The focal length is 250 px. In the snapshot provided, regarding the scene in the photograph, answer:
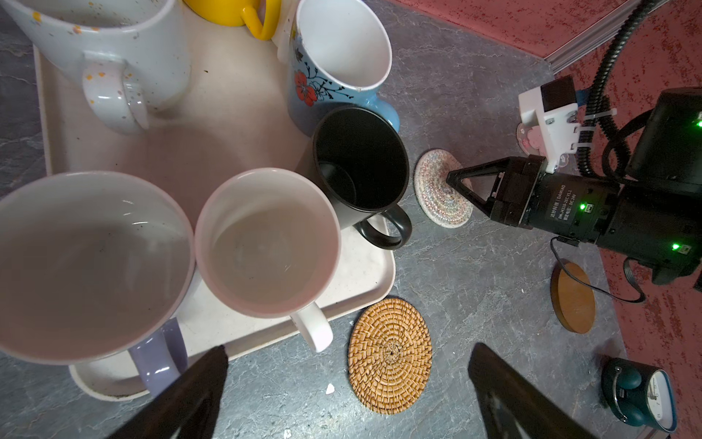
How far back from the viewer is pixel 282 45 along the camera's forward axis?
23.3 cm

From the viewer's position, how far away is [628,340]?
0.523 metres

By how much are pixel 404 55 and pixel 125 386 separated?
1.525 ft

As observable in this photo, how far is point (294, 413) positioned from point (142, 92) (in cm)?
27.4

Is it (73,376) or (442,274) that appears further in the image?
(442,274)

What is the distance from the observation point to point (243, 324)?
8.58 inches

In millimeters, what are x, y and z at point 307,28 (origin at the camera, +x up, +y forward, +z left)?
(146, 205, 34)

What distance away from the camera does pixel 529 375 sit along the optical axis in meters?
0.354

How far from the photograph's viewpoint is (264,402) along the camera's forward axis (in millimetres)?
216

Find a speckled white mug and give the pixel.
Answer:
(113,46)

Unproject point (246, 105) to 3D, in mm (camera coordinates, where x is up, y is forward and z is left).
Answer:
(108, 255, 106)

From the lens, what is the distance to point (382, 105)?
0.212 meters

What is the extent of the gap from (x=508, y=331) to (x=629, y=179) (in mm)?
232

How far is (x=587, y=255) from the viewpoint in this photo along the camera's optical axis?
48.6 cm

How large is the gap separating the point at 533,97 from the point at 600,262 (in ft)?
1.452

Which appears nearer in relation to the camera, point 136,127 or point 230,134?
point 136,127

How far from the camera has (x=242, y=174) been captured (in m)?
0.142

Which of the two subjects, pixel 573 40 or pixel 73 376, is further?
pixel 573 40
